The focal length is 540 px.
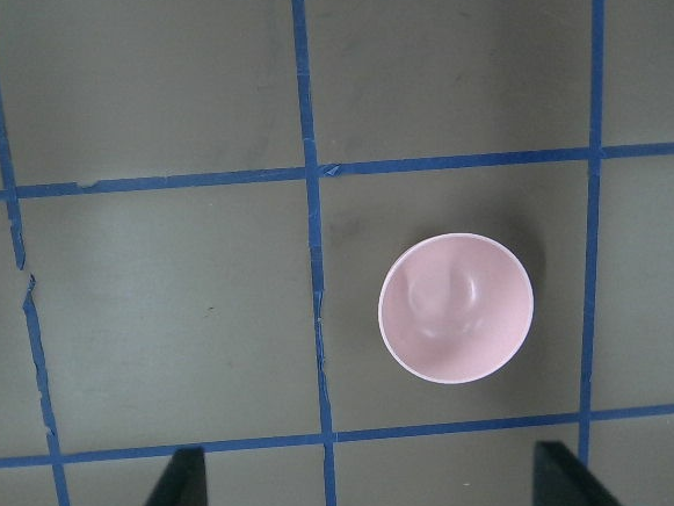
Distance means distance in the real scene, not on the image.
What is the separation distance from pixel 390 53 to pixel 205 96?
14.9 centimetres

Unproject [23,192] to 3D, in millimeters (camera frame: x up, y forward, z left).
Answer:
(49, 429, 253)

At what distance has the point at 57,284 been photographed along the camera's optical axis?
44.4 centimetres

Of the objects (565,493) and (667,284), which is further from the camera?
(667,284)

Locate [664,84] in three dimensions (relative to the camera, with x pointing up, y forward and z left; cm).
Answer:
(13.8, 44.6, -26.7)

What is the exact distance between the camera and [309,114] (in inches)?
17.03

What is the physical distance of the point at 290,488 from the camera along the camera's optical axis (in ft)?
1.613

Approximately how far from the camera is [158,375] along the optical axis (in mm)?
464

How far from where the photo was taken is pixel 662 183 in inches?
18.16

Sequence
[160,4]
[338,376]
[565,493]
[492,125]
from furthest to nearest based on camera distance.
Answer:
[338,376]
[492,125]
[160,4]
[565,493]

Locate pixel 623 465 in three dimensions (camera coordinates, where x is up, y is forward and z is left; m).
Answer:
(-0.201, 0.508, -0.270)

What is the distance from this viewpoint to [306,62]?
1.395ft

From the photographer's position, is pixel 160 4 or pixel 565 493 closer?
pixel 565 493

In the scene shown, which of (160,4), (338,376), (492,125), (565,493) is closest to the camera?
(565,493)

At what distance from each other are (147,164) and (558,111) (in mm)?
336

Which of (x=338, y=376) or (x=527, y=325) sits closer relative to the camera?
(x=527, y=325)

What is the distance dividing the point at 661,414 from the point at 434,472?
218 mm

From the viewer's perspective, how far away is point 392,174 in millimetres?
446

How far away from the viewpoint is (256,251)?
450 millimetres

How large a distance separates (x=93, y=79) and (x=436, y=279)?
0.320 metres

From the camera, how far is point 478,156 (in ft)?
1.468

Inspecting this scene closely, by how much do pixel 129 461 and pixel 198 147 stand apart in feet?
0.938

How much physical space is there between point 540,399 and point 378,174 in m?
0.253
